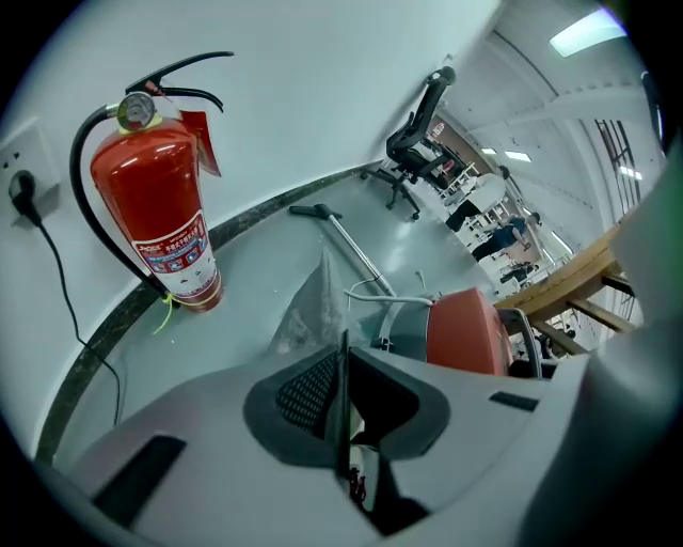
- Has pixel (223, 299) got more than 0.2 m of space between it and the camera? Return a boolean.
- True
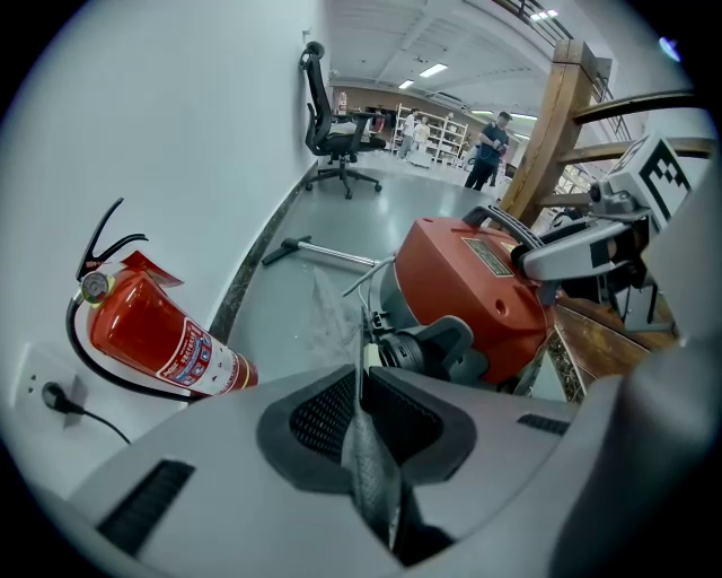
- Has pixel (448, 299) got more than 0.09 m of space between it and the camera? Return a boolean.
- True
